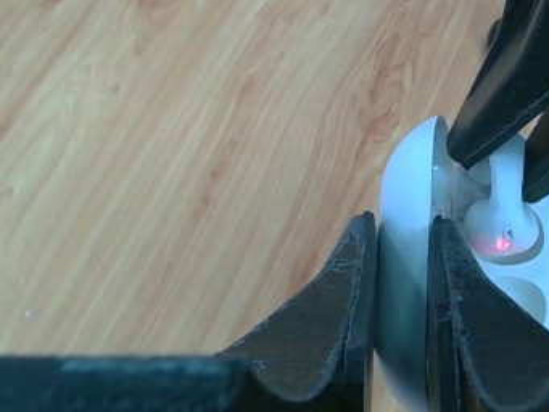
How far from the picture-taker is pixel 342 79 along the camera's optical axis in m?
0.448

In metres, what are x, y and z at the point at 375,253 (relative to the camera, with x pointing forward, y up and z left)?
(0.126, -0.009, -0.019)

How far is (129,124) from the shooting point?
1.516ft

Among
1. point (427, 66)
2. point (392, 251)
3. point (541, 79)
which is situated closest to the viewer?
point (541, 79)

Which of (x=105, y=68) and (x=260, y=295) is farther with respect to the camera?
(x=105, y=68)

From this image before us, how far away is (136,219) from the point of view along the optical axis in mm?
434

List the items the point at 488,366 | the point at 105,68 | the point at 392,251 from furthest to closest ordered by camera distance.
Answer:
the point at 105,68, the point at 392,251, the point at 488,366

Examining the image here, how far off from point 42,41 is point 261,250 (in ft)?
0.727

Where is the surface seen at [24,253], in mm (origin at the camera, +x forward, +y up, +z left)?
(438, -26, 140)

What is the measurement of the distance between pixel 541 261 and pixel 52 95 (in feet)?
1.314

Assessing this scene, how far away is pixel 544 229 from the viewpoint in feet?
0.474

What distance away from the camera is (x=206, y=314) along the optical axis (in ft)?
1.322

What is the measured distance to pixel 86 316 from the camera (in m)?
0.416

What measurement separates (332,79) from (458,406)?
38.5cm

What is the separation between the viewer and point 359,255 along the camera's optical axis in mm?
116

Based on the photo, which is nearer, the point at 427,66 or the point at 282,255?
the point at 282,255

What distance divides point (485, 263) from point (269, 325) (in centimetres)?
6.9

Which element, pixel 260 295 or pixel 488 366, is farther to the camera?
pixel 260 295

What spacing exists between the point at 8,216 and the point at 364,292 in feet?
1.266

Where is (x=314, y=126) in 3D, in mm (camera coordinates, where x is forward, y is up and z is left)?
(438, 50, -26)

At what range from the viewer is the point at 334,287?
103 mm

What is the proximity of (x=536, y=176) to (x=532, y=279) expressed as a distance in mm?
23

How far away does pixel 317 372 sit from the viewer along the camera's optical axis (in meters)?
0.073
